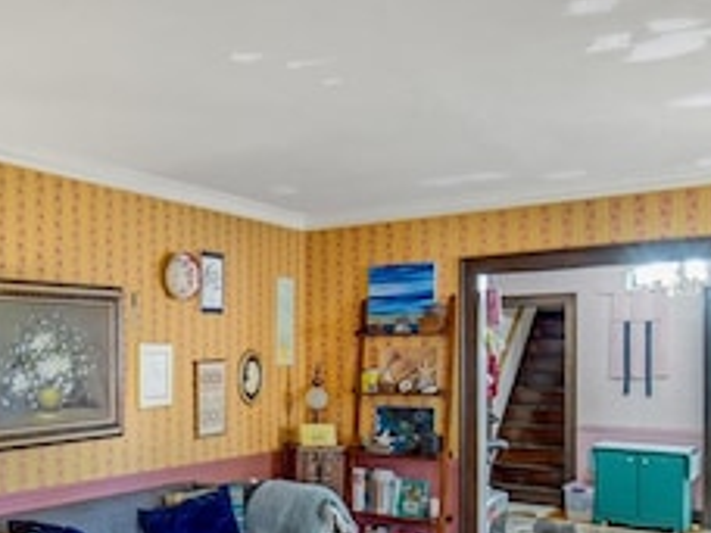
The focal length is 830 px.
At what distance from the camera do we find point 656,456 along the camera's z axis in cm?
810

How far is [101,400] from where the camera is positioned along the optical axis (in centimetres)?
414

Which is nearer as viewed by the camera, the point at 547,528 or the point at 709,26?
the point at 709,26

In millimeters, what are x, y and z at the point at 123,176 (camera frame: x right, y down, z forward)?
(-1256, -474, 4423)

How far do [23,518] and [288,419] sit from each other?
271cm

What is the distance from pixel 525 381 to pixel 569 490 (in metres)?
1.34

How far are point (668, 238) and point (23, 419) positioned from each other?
11.9ft

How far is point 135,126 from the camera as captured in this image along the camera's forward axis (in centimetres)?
364

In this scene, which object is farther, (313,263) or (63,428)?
(313,263)

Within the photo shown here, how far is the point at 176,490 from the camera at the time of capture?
14.1 ft

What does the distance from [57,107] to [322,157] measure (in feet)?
4.89

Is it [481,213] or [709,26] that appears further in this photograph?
[481,213]

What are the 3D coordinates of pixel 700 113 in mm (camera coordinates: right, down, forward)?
(1338, -570, 4002)

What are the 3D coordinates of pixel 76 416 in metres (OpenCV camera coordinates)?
(-1.41, 0.75, 3.96)

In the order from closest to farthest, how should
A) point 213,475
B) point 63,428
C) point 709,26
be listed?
point 709,26 < point 63,428 < point 213,475

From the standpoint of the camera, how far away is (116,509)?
151 inches

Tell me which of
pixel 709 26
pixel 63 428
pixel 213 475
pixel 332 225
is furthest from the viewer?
pixel 332 225

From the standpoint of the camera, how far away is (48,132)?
3.63 metres

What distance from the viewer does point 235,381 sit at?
5.33m

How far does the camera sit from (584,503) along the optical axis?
850 centimetres

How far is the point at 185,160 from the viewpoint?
4292 millimetres

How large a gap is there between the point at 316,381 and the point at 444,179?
5.64 feet

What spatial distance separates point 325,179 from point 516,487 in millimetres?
5455
